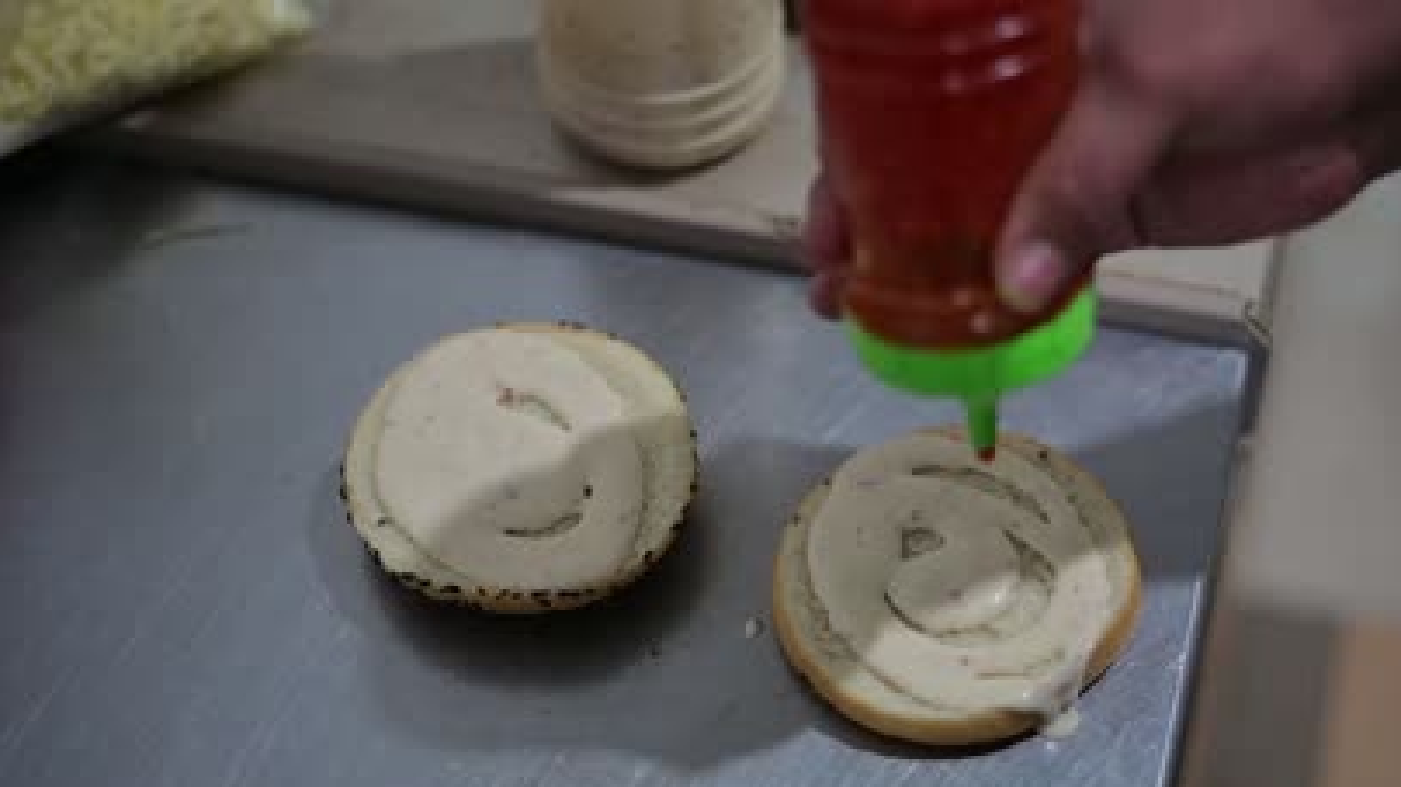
Of the green nozzle cap at [983, 365] and point [1149, 695], the one with the larger depth is point [1149, 695].
Seen from the camera, the white spread smear at [962, 577] lies at a depth of 0.76m.
Along the camera's viewing axis, point [1357, 57] is 0.62m out.
Of point [421, 78] and point [1170, 667], the lower depth value goes to point [1170, 667].
